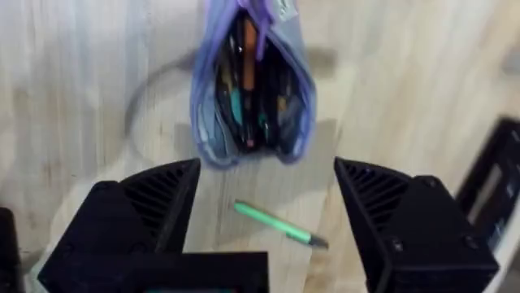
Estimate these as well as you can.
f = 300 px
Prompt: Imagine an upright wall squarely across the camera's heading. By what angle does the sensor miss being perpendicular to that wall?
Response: 20°

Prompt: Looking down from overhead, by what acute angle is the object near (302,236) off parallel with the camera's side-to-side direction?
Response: 32°

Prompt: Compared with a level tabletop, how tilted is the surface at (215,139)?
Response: 64°

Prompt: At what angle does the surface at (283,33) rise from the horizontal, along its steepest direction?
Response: 66°

